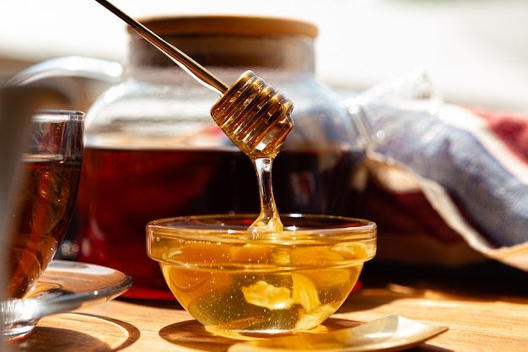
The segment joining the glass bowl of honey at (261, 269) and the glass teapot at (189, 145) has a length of 13.9 centimeters.
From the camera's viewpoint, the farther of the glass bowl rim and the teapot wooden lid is the teapot wooden lid.
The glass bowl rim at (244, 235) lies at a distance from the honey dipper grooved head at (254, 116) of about 4.7 centimeters.
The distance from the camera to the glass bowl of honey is 45.7 centimeters.
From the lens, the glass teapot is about 58.1 centimeters away.
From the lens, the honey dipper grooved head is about 46.6 centimeters away.
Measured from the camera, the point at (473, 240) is 62.6 centimeters away.
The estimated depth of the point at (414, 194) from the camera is 65.6 centimeters.
